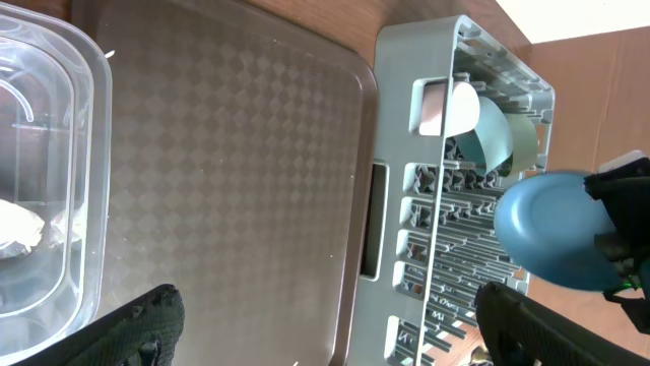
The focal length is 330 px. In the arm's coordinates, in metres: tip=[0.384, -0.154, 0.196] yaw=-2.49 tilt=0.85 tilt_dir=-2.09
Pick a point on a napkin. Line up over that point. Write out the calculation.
Napkin: pixel (20, 229)
Spot straight below the gripper: (120, 198)
Error right in the image ≈ -0.055 m
Error up in the image ≈ -0.007 m
Image right, in the arm's axes = (cos(yaw), sin(yaw)) = (cos(-2.49), sin(-2.49)) = (-0.795, -0.606)
Image up, in the arm's axes = (-sin(yaw), cos(yaw)) = (0.606, -0.795)
Move = error right * image right + error up * image up = -0.055 * (-0.795, -0.606) + (-0.007) * (0.606, -0.795) = (0.039, 0.039) m
Goal = tip + move = (0.384, -0.154) + (0.039, 0.039) = (0.423, -0.115) m
Length of the move = sqrt(0.039^2 + 0.039^2) = 0.055 m
Lined up before moving (within 0.02 m)? 0.055 >= 0.02, so no
